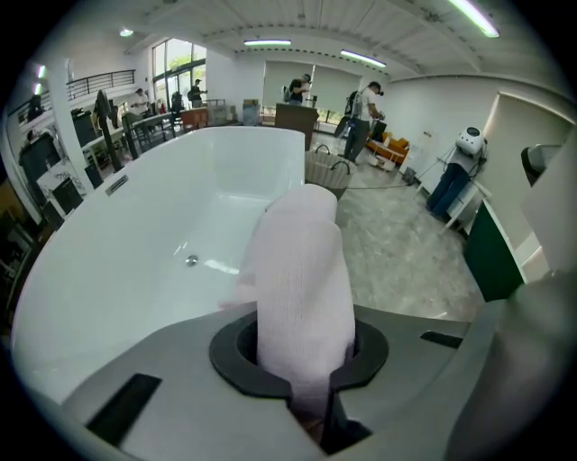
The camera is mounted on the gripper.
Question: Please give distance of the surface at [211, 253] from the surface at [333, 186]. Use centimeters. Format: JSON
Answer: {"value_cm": 83.7}

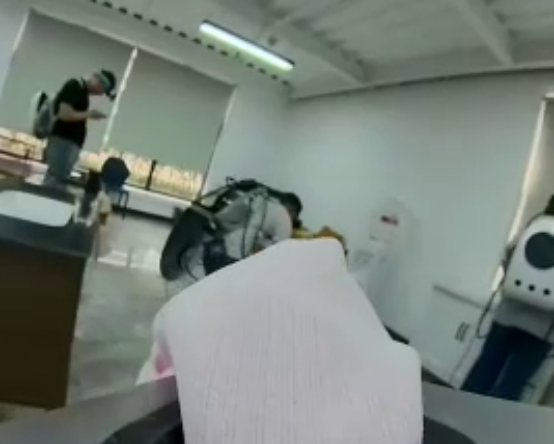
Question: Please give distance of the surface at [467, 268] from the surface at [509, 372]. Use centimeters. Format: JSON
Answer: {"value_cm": 126.3}

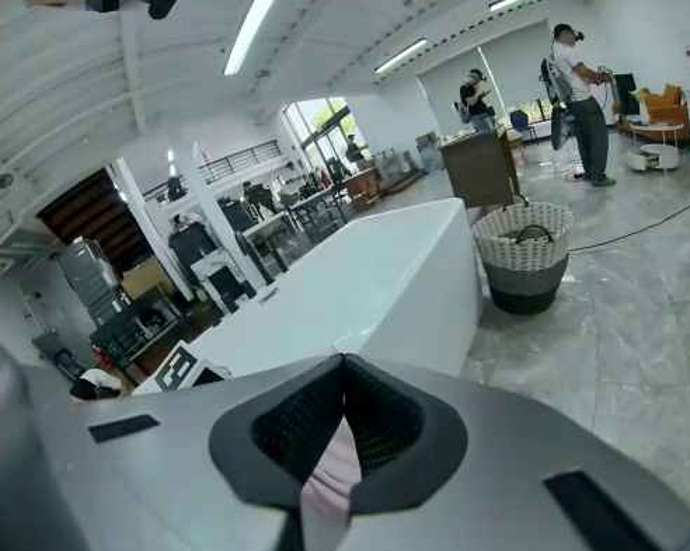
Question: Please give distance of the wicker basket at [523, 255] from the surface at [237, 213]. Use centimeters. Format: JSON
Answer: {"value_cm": 350.3}

